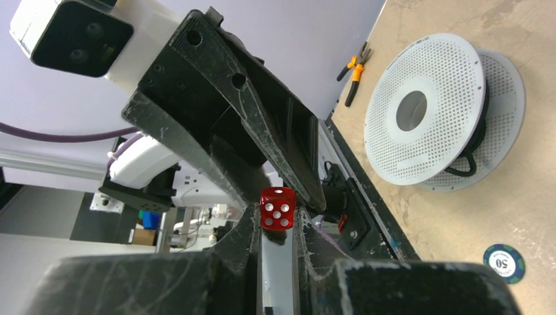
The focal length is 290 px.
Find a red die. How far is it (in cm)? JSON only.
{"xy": [277, 196], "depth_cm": 13.2}
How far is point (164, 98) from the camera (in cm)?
17.6
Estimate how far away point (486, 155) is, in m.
0.332
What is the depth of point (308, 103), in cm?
77.1
